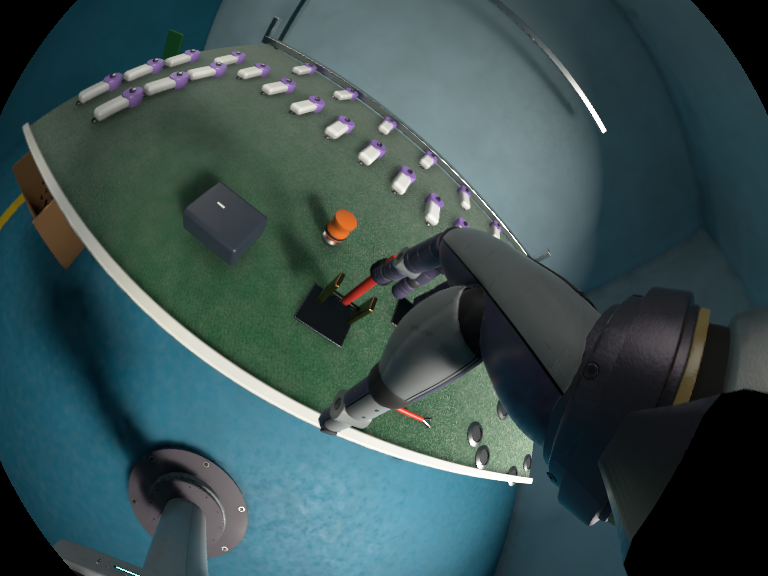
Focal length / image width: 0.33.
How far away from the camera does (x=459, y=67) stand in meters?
1.344

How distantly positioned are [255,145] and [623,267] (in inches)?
133.81

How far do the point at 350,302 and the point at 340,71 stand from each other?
221.0 centimetres

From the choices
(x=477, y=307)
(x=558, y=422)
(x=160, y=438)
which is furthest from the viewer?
(x=160, y=438)

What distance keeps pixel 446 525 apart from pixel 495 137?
2952 millimetres

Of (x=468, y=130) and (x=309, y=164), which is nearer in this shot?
(x=309, y=164)

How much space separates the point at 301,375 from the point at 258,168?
493 millimetres

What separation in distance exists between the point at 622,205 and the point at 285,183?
275.8cm

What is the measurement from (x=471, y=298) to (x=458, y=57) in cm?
216.9

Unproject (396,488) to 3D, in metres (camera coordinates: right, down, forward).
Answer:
(0.072, 1.152, 1.140)

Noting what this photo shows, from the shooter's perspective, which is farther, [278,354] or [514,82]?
[514,82]

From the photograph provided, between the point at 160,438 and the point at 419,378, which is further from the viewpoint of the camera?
the point at 160,438

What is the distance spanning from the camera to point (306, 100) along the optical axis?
0.718 metres

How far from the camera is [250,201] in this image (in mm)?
483

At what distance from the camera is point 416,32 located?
3.945ft

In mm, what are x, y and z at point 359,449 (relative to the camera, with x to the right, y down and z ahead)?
(-129, 848, 1143)

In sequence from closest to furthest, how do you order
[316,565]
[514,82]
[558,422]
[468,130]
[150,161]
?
[558,422]
[150,161]
[316,565]
[514,82]
[468,130]

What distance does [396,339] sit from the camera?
0.310 ft

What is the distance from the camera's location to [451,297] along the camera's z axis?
0.084 meters

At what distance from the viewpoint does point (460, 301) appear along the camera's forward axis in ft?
0.274

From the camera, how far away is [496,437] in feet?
2.136

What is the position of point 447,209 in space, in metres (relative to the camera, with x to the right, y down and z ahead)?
(0.272, -0.336, 1.030)

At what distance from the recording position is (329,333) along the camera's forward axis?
473 millimetres
